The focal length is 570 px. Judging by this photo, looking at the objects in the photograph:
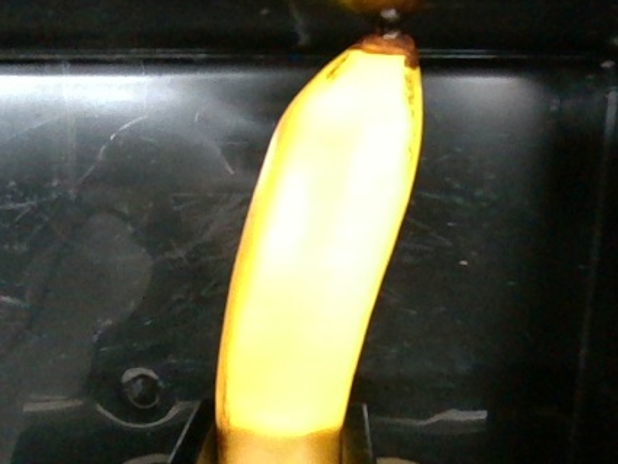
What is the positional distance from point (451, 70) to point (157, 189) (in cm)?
9.7

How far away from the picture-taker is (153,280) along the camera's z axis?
18.4cm

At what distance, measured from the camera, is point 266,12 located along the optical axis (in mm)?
120

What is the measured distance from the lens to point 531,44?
0.15 metres

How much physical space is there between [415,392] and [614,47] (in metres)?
0.12

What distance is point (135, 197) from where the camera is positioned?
0.588ft

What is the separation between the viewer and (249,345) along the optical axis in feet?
0.43

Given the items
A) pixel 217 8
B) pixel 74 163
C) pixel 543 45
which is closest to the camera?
pixel 217 8

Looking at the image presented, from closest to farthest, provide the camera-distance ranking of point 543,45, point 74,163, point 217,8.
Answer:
point 217,8
point 543,45
point 74,163

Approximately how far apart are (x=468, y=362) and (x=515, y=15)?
0.11m

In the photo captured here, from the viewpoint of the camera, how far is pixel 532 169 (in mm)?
175

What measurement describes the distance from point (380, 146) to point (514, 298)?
9.0cm

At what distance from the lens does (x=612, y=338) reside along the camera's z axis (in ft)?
0.57

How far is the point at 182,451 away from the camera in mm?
132

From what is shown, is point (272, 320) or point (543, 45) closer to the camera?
point (272, 320)

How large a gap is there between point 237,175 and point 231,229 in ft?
0.06

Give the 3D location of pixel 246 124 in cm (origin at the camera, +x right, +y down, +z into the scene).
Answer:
(-1.9, -3.3, 17.4)

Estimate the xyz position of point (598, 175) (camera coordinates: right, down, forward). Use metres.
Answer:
(0.091, -0.018, 0.175)

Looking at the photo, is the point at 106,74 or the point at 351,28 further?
the point at 106,74

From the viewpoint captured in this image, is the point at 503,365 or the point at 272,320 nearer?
the point at 272,320

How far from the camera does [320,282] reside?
5.01 inches

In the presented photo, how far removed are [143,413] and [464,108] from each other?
0.15 metres

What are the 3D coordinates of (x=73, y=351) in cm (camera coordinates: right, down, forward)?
(-8.0, 4.0, 19.0)
